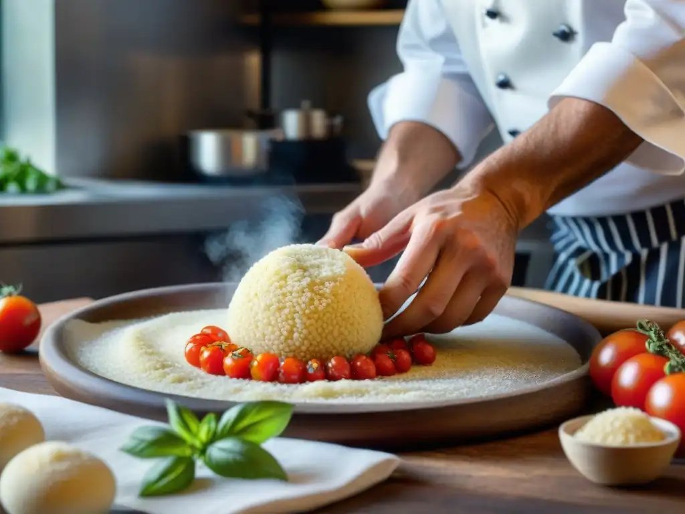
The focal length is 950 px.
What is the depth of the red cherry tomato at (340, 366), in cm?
103.5
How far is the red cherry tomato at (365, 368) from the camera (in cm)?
104.3
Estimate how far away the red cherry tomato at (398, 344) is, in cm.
113.1
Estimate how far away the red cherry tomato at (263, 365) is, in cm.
102.0
